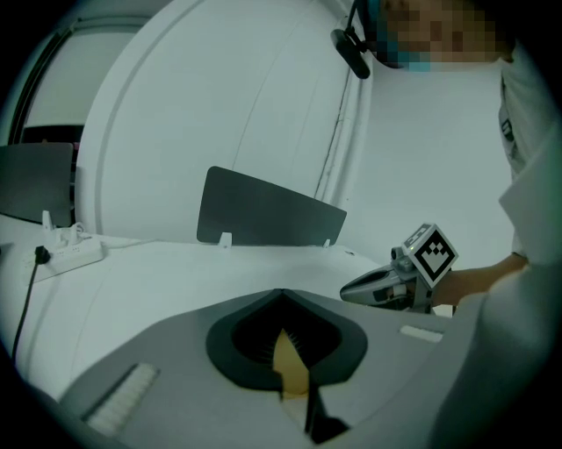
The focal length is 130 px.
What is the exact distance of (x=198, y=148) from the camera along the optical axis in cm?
36.7

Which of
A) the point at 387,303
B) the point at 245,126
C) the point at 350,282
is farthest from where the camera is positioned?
the point at 245,126

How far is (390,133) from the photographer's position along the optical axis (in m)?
0.708

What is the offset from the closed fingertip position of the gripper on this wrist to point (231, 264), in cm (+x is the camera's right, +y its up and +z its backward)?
(-14.9, -6.3, -24.6)

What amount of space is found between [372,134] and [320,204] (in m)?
0.808

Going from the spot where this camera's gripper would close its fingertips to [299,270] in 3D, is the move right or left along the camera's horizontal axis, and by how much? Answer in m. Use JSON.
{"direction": "right", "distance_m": 0.057}

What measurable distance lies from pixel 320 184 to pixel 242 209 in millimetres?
526

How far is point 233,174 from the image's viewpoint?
1.194 ft

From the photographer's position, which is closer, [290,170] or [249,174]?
[249,174]

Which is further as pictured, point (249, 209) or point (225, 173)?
point (249, 209)

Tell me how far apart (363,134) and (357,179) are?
0.340 meters

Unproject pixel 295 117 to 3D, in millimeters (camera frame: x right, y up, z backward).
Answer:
(69, 512, -531)

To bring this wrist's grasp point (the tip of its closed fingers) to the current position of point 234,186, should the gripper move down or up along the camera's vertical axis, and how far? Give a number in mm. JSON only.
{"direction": "up", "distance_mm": 166}

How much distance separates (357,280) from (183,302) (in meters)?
0.325

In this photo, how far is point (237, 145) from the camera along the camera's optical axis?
441 millimetres

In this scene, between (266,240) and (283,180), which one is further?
(283,180)

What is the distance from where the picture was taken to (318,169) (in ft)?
2.385

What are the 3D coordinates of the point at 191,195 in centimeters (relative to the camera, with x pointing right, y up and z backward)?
(-31.0, 9.7, -40.6)

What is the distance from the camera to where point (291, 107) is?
0.500 metres

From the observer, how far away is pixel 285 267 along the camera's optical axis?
17.07 inches

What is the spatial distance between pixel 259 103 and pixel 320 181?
1.710 ft

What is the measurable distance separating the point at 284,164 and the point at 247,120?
25.0 cm

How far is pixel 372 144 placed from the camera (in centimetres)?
79.8

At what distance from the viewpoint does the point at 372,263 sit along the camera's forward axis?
759 mm

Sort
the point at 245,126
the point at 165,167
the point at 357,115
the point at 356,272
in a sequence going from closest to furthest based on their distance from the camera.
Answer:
the point at 165,167 < the point at 245,126 < the point at 356,272 < the point at 357,115

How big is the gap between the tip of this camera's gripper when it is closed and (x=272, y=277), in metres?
0.271

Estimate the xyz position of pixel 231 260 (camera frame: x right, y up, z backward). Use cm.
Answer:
(-15.0, -10.9, -37.8)
